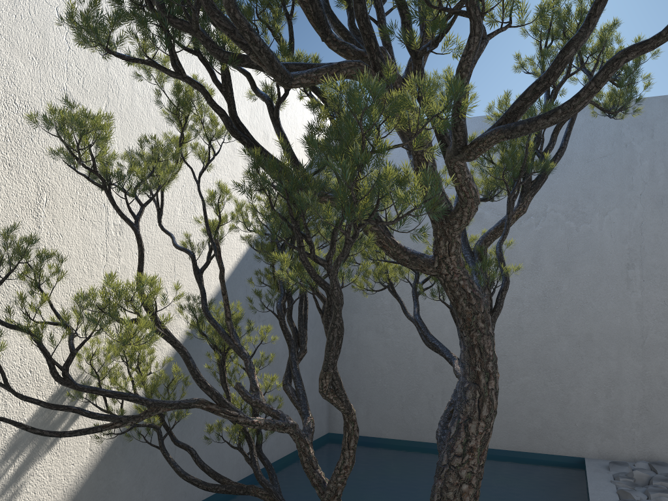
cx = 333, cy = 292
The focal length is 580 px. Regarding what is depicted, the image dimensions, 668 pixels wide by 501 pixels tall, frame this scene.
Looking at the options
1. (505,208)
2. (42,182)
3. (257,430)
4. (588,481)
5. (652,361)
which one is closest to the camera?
(42,182)

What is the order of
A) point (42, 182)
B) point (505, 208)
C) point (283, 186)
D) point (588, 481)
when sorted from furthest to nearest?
point (505, 208)
point (588, 481)
point (42, 182)
point (283, 186)

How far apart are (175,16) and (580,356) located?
3977mm

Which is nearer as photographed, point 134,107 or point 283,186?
point 283,186

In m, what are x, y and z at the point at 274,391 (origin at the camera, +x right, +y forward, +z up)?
(-0.44, 4.29, -0.73)

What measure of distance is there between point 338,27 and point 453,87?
1155mm

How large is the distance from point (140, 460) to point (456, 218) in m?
2.08

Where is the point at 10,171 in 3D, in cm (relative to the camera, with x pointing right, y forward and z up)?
(-126, 226, 47)

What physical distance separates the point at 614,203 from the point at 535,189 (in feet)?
8.53

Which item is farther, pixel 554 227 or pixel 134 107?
pixel 554 227

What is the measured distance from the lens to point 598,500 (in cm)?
350

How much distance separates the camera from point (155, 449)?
3.05m

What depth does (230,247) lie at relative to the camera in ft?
12.2

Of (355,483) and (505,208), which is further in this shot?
(505,208)

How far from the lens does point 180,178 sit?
128 inches

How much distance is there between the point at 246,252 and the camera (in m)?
3.92

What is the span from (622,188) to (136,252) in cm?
358

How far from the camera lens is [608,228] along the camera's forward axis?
4.44 m

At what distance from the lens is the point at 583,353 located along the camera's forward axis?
14.7 ft

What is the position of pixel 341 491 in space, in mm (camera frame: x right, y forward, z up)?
(27, 2047, -707)

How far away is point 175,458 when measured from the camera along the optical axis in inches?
126

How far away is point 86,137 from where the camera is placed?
1577 millimetres

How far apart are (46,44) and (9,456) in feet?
5.52
